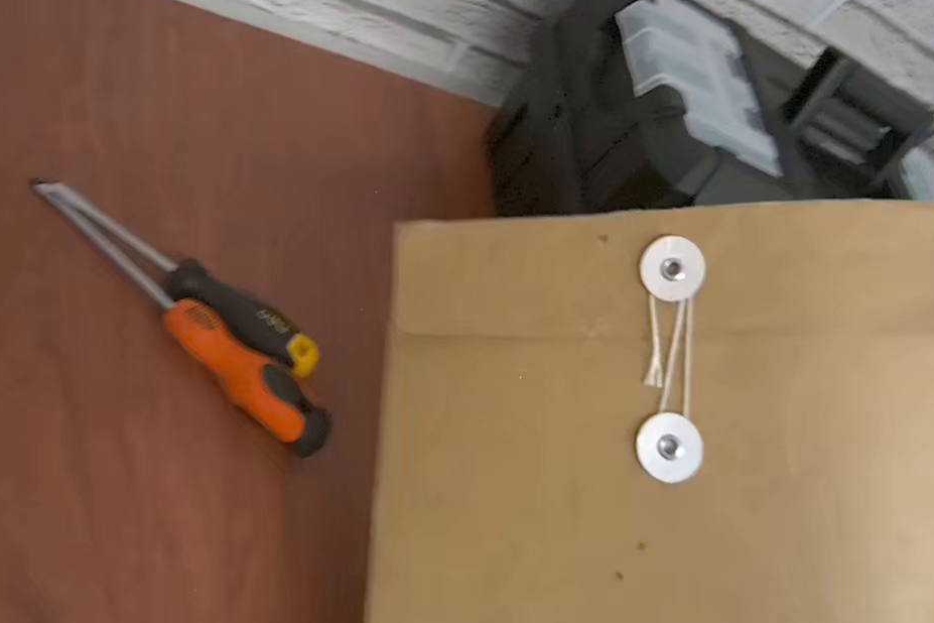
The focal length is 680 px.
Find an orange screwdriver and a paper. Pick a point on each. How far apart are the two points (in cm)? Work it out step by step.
Orange screwdriver: pixel (225, 327), depth ≈ 36.5 cm
Paper: pixel (823, 553), depth ≈ 22.4 cm
Difference across the image ≈ 26.1 cm
Depth difference = 36.5 - 22.4 = 14.1 cm
Distance = √(difference across the image² + depth difference²) = √(26.1² + 14.1²) = 29.7 cm
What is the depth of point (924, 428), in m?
0.225
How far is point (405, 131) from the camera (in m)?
0.534
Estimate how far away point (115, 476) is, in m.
0.319
